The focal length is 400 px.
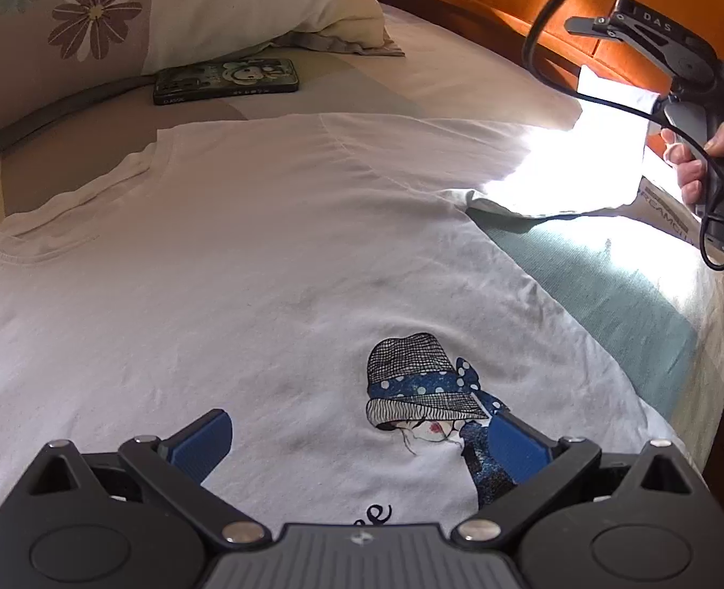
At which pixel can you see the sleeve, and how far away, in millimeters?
(582, 172), 372 millimeters

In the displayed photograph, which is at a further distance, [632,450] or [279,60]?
[279,60]

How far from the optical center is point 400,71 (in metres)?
0.450

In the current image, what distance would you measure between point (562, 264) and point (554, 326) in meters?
0.063

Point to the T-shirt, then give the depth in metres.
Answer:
(203,278), 0.232 metres

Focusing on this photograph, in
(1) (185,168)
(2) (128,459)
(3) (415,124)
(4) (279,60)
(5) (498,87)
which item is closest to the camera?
(2) (128,459)

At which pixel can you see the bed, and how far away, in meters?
(473, 68), 0.497 meters

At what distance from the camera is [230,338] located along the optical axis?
212mm

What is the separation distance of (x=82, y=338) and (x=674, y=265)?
501 mm

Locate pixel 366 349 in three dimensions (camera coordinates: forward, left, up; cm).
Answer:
(22.0, -0.2, -3.0)

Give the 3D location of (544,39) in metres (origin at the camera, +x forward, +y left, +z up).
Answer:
(0.506, -0.294, 0.420)

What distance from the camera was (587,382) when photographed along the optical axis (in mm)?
229

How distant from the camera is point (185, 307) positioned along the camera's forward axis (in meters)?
0.219

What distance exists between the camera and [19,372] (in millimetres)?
176

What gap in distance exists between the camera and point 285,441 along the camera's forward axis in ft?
0.609

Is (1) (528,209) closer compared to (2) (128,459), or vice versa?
(2) (128,459)

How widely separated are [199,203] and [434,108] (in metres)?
0.274

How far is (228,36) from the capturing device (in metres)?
0.379

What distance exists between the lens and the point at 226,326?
0.216m

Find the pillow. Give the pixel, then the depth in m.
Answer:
[177, 4], 0.315 m

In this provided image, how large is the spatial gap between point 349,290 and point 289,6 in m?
0.383
